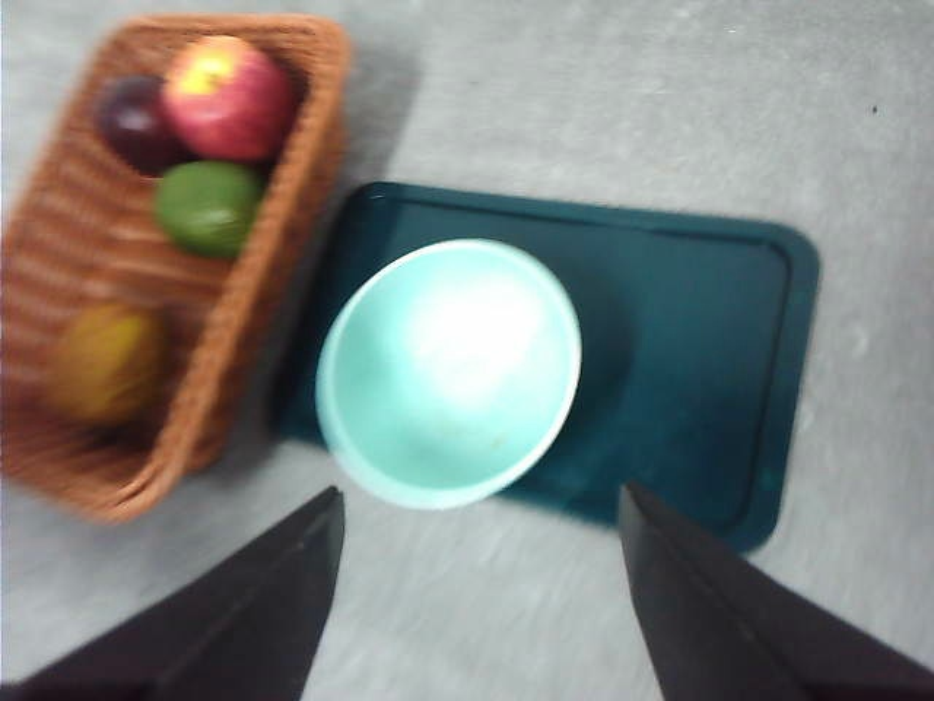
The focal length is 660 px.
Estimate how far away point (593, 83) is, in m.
0.39
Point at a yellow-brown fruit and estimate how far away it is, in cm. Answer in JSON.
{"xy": [102, 361], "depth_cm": 35.4}
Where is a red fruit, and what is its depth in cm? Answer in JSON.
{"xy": [226, 98], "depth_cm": 37.0}
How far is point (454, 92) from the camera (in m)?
0.42
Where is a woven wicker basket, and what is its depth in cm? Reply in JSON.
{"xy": [279, 249], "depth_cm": 36.5}
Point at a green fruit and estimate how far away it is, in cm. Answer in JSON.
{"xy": [209, 209], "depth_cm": 36.6}
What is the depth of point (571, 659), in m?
0.30
